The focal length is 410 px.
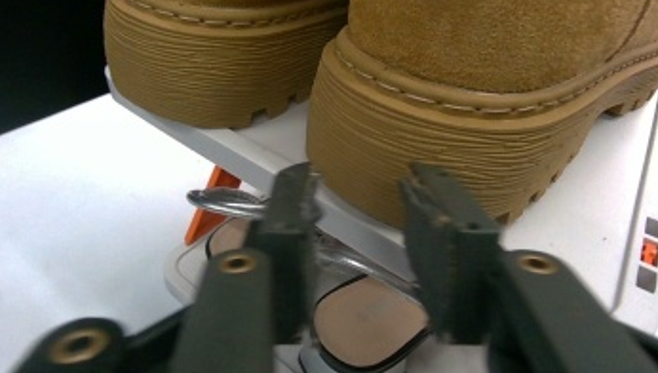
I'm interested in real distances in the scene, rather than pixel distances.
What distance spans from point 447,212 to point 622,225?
0.319 ft

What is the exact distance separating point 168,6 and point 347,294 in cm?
17.4

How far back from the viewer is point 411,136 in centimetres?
11.2

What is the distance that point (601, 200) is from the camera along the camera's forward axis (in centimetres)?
14.8

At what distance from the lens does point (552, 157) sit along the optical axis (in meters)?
0.122

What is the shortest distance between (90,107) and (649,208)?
515 mm

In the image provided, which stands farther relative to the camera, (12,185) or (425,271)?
(12,185)

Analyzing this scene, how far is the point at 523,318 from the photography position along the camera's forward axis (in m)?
0.062

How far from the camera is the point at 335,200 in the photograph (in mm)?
138

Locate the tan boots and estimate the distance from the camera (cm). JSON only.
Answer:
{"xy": [493, 67], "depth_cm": 10.8}

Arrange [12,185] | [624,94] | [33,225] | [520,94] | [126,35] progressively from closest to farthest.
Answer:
[520,94] < [126,35] < [624,94] < [33,225] < [12,185]

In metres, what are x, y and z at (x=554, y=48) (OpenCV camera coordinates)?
(0.059, -0.036, 0.107)

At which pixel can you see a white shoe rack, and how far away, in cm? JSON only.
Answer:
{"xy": [579, 221], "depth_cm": 13.9}

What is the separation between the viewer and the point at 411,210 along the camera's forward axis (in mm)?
91

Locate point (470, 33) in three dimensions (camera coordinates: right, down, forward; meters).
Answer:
(0.036, -0.039, 0.105)

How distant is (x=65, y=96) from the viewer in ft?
3.367

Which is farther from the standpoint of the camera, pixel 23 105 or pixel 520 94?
pixel 23 105

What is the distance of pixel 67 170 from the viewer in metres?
0.389

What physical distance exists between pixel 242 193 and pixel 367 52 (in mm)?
158
